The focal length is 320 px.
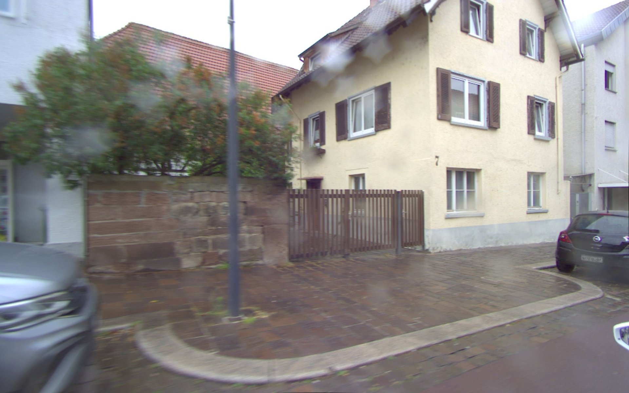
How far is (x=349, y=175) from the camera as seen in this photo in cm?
1277

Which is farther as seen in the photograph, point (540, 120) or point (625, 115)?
point (625, 115)

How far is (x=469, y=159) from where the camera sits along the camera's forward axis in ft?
34.5

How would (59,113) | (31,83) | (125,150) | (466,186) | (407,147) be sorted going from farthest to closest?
(466,186)
(407,147)
(125,150)
(31,83)
(59,113)

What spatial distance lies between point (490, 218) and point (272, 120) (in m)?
8.27

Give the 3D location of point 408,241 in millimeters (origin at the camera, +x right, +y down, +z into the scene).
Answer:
(2691, 1192, 9455)

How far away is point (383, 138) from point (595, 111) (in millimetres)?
12036

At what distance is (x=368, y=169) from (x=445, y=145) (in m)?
2.78

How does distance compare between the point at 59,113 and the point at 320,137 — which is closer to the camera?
the point at 59,113

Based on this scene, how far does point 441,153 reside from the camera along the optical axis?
9.86 m

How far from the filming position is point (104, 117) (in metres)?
4.72

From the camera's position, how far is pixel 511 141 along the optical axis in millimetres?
11818

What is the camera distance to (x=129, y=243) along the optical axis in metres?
5.63

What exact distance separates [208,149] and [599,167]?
18502mm

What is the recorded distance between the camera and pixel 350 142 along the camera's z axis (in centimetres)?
1251

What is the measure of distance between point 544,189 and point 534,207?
3.20ft

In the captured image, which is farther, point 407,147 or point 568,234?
point 407,147

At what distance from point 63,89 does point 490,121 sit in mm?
11494

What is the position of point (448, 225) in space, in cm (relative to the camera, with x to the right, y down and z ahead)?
(413, 81, 1011)

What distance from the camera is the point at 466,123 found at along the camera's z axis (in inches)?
410

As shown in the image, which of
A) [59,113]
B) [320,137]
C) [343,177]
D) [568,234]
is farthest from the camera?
[320,137]

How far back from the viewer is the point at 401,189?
10402 millimetres

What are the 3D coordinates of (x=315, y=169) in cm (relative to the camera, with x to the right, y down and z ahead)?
(-7, -125, 1451)
